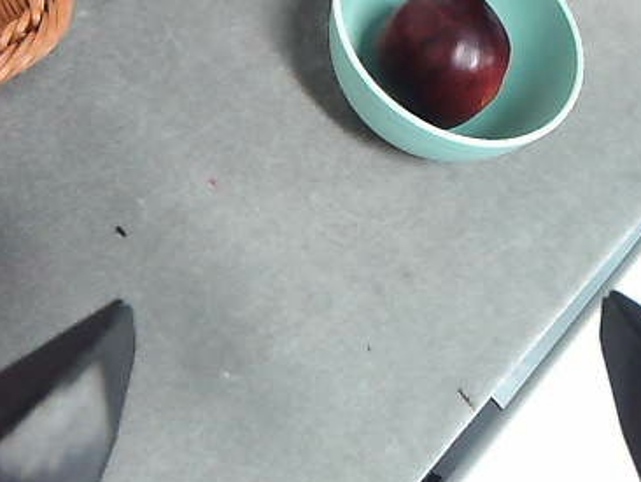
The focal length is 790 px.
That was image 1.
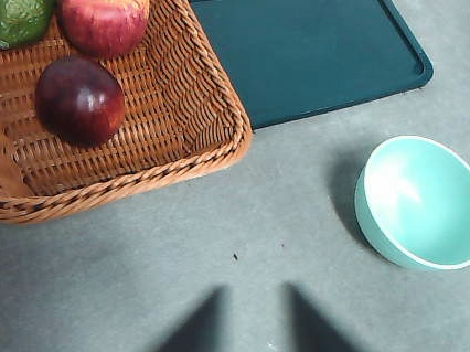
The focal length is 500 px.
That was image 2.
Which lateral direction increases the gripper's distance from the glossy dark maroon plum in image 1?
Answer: left
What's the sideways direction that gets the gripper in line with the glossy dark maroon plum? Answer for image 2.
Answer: left
